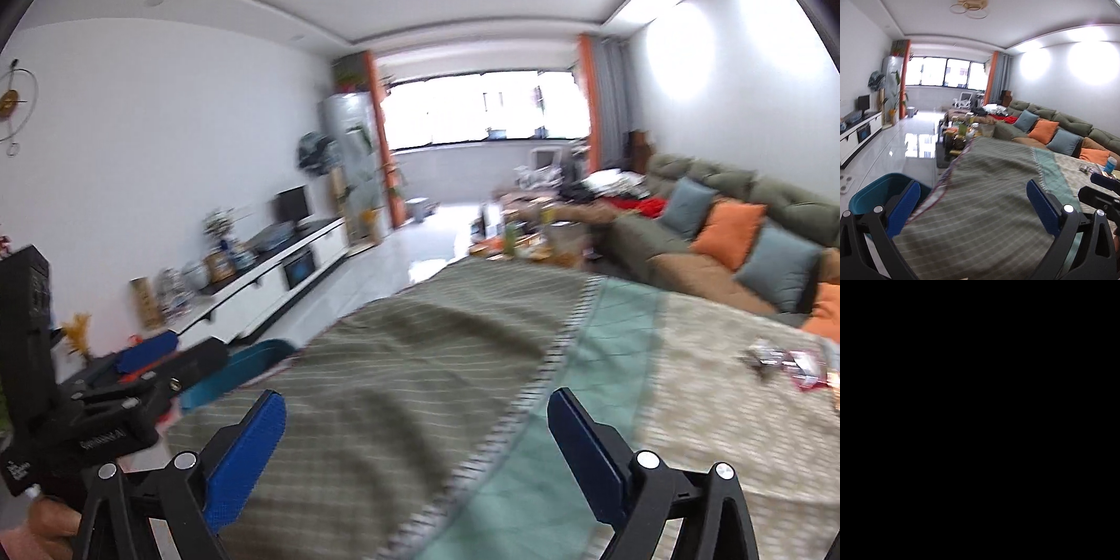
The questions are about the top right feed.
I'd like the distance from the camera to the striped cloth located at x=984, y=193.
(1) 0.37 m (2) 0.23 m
2

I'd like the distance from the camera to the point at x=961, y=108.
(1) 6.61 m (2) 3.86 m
2

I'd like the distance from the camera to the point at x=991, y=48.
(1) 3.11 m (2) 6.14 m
1

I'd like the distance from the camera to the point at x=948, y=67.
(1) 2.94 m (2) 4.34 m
2

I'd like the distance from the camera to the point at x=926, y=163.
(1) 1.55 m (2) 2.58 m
1

